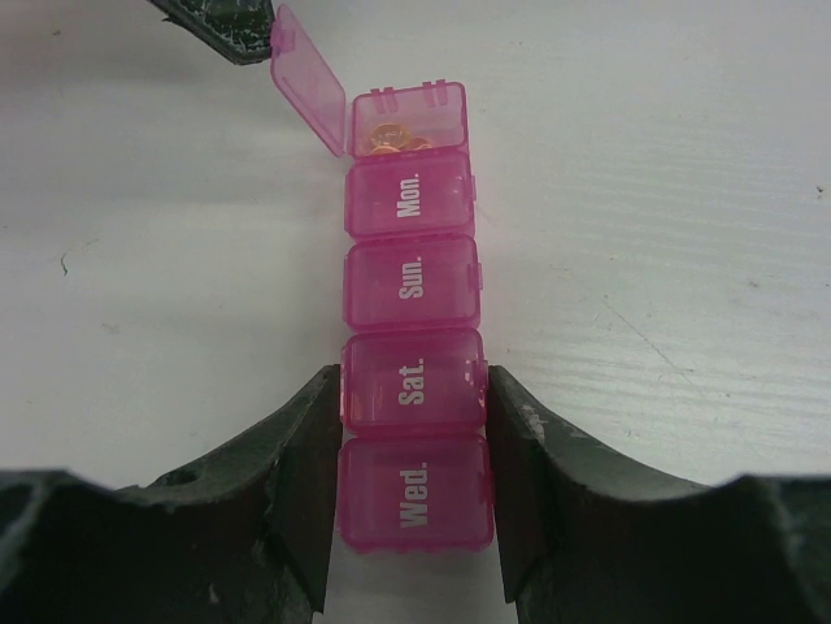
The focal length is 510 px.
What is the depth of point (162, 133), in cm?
20.8
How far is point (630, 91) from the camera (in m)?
0.181
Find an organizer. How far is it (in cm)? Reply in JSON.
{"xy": [408, 382], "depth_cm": 13.5}
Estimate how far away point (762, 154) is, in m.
0.166
